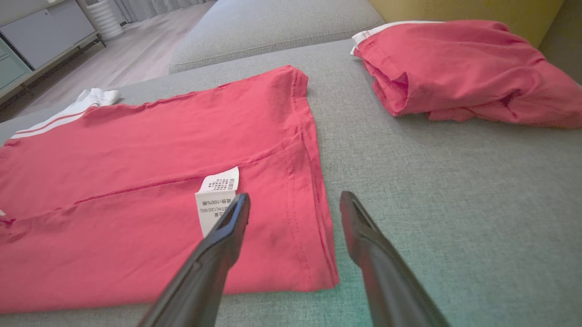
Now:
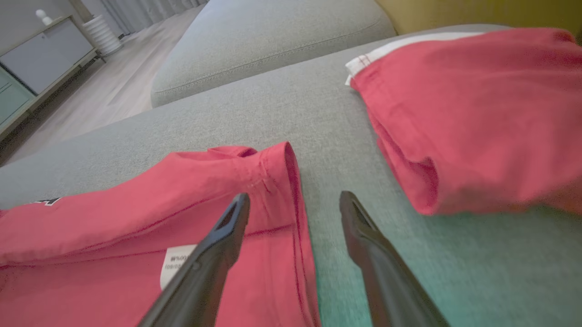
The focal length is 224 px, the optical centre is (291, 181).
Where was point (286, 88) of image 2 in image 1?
[302, 57]
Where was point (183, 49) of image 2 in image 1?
[202, 31]
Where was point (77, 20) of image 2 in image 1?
[82, 2]
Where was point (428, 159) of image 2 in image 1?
[404, 73]
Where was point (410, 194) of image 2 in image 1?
[392, 104]
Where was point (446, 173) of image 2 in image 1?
[413, 79]
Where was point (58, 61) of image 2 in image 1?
[59, 39]
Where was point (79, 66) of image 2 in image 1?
[78, 47]
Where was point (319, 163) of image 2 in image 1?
[330, 98]
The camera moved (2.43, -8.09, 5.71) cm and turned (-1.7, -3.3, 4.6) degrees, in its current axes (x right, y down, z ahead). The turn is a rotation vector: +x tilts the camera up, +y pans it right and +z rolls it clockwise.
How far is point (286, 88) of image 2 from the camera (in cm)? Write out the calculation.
In image 1: (302, 57)
Lens distortion: small
With the camera's turn undone = (302, 57) rotated by (1.7, 3.3, -4.6) degrees = (305, 47)
Parallax in y = 47 - 88 = -41 px
Pixels from centre = 47 - 181 = -134 px
Depth = (focal length * move down - pixels from centre * move ahead) / parallax = (224 * (-8.09) - (-134) * 5.71) / (-41) = (-1812.16 - (-765.14)) / (-41) = -1047.02 / (-41) = 25.5 cm
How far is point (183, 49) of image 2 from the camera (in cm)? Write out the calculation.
In image 1: (202, 31)
Lens distortion: small
With the camera's turn undone = (202, 31) rotated by (1.7, 3.3, -4.6) degrees = (203, 32)
Parallax in x = 203 - 183 = 20 px
Pixels from centre = 203 - 291 = -88 px
Depth = (focal length * move right - pixels from centre * move ahead) / parallax = (224 * 2.43 - (-88) * 5.71) / 20 = (544.32 - (-502.48)) / 20 = 1046.8 / 20 = 52.3 cm
